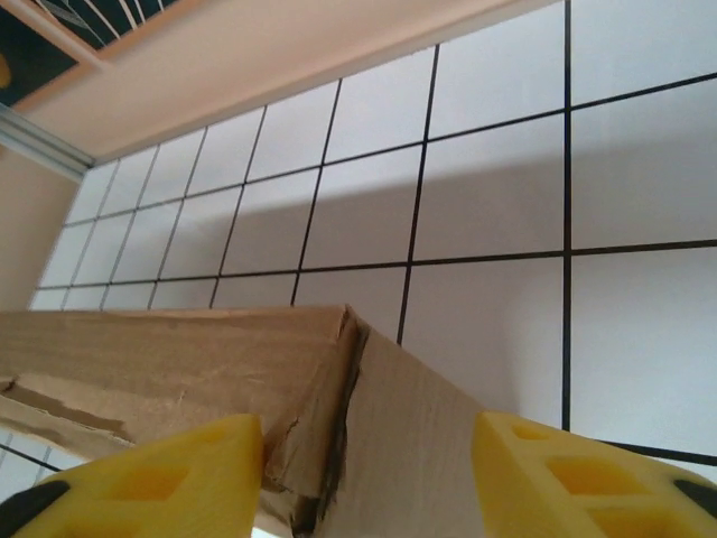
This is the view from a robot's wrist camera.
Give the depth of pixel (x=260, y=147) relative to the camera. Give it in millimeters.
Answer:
Around 454 mm.
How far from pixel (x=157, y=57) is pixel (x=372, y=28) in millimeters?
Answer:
Looks like 255 mm.
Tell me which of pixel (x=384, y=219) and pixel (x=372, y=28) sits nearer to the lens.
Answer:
Pixel (x=384, y=219) is closest.
